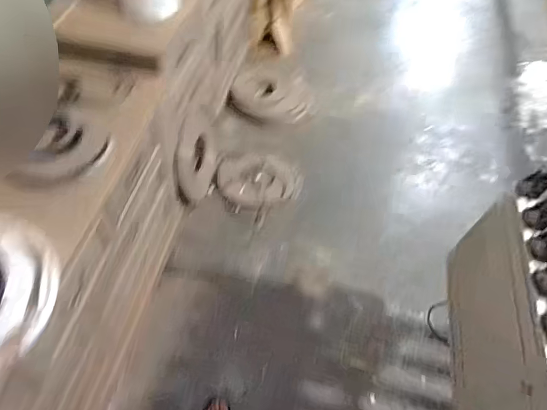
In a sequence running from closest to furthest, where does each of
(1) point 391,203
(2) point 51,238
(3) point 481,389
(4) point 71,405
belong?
(2) point 51,238 → (3) point 481,389 → (4) point 71,405 → (1) point 391,203

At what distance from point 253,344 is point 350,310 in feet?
1.370

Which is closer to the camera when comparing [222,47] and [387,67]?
[222,47]

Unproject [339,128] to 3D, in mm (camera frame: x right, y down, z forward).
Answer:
(363, -433, 2348)

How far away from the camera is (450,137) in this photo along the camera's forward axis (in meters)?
2.395

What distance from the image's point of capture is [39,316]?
0.740 meters

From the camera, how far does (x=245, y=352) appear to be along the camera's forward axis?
1580 millimetres

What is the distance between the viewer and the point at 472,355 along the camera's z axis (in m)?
0.985

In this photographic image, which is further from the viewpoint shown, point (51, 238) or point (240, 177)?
point (240, 177)

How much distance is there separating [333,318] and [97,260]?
3.246ft

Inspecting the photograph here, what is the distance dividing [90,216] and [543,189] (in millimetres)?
1023

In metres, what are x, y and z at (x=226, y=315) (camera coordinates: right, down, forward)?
(-0.202, 0.459, 1.622)

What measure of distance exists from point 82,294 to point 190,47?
100.8 cm

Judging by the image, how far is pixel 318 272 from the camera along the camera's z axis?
5.915ft

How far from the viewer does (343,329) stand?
163.8 cm

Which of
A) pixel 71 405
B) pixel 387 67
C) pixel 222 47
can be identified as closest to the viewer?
pixel 71 405

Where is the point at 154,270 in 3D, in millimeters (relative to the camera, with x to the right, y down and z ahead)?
(-486, 265, 1567)

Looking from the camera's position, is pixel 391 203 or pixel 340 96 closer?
pixel 391 203

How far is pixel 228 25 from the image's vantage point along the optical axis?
2022 millimetres

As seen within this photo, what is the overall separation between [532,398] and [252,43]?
2.360 meters

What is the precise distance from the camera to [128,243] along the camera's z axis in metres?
1.295

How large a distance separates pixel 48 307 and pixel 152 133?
0.665 metres

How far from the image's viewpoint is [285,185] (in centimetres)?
203.8
